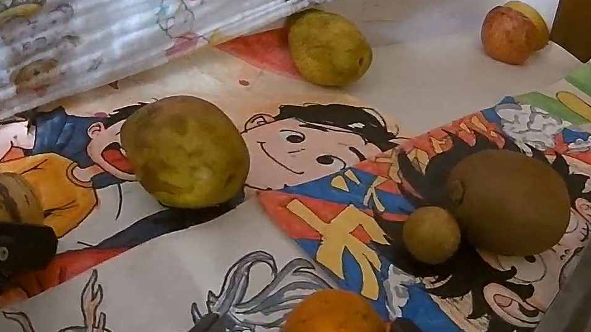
> Determine whether the large greenish-brown fruit located at (189, 156) is wider than 1 inch. Answer yes or no.
yes
> Camera distance of the small brown ball-shaped fruit located at (431, 234)? Give it in inches. A rough figure will do.
8 inches
> Could a parallel gripper set to 2 inches close around the small brown ball-shaped fruit located at (431, 234)? Answer yes or no.
yes
> Measure the straight-line distance from the large greenish-brown fruit located at (189, 156) to the small brown ball-shaped fruit located at (431, 234). Give it in inches. A rough figure will do.
4 inches
> From where this photo was taken, how far away is the large greenish-brown fruit located at (189, 156)? Give it in inches. A rough figure will do.
8 inches
